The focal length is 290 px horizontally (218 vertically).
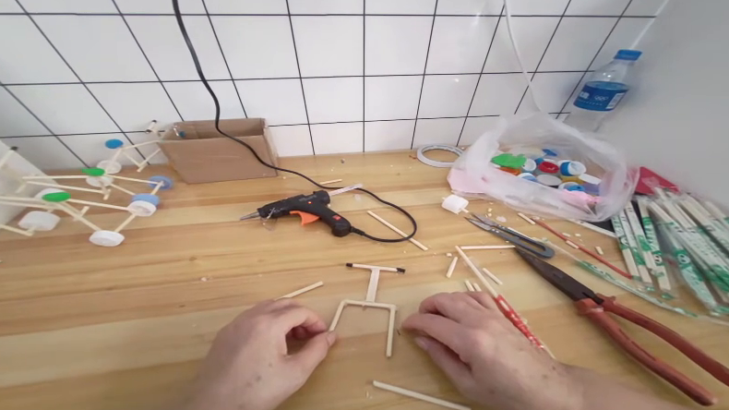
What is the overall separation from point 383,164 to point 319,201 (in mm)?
180

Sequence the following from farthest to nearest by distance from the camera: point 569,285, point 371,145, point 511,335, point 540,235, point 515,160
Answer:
point 371,145 → point 515,160 → point 540,235 → point 569,285 → point 511,335

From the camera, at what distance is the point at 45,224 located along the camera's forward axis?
1.288 feet

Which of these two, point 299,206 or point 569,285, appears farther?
point 299,206

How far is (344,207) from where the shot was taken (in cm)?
42.8

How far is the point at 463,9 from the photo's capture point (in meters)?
0.379

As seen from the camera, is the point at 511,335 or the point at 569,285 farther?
the point at 569,285

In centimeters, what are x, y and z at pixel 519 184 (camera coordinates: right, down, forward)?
(22.1, -4.0, 40.7)

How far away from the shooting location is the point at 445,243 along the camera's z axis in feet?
1.216

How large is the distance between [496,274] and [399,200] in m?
0.186

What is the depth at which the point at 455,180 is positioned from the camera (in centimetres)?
45.1

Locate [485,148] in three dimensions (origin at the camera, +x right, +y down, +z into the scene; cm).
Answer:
(18.2, -11.2, 42.6)

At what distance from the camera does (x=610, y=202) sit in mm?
386

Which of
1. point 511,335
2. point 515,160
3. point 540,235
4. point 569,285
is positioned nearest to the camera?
point 511,335

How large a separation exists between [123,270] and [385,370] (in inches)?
12.44

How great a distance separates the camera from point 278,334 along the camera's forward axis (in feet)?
0.735

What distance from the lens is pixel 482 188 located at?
426 mm

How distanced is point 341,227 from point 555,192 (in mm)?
301

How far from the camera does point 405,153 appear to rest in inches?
22.23

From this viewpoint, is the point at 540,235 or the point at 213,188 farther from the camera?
the point at 213,188

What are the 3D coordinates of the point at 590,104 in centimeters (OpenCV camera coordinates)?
(39.0, -23.1, 48.0)

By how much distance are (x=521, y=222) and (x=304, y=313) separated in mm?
322

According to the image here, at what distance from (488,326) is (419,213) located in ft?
0.724
